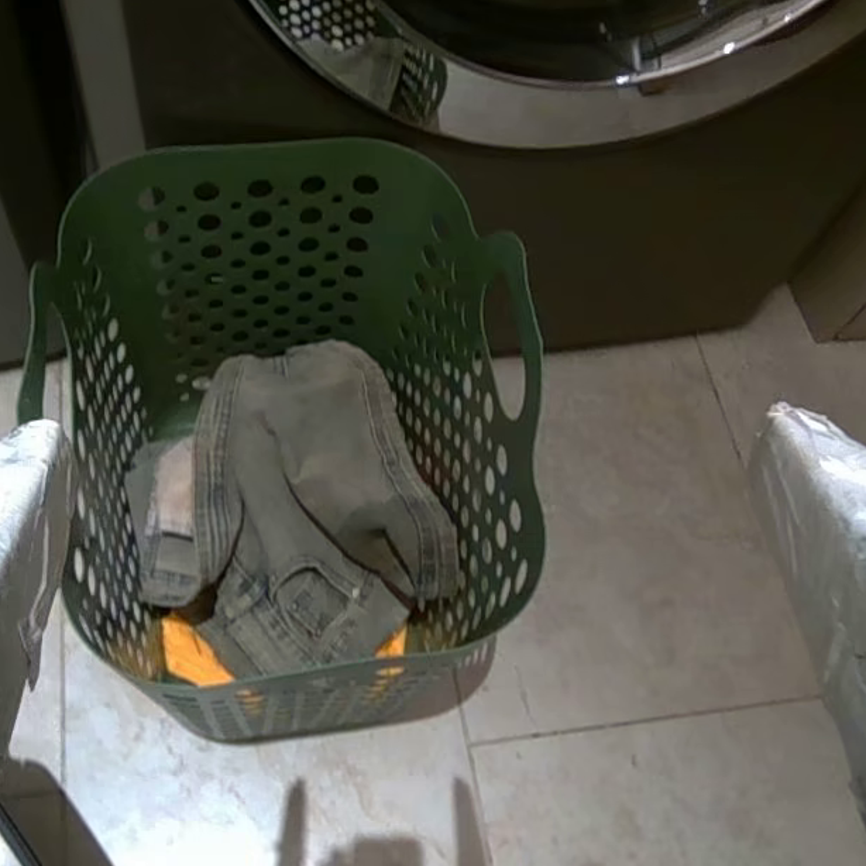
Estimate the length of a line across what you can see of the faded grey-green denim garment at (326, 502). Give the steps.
Physical span ≈ 18.3 cm
Opposite edges: (192, 527), (426, 485)
Apparent span = √((426 − 192)² + (527 − 485)²) = 238 px
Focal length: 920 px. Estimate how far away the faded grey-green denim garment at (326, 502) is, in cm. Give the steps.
Depth = focal length × physical span / apparent span = 920 × 18.3 / 238 = 70.7 cm
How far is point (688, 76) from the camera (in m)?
0.648
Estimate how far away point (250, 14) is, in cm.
58.1
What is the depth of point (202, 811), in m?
0.743
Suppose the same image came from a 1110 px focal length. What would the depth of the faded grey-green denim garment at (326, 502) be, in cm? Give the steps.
Depth = focal length × physical span / apparent span = 1110 × 18.3 / 238 = 85.3 cm
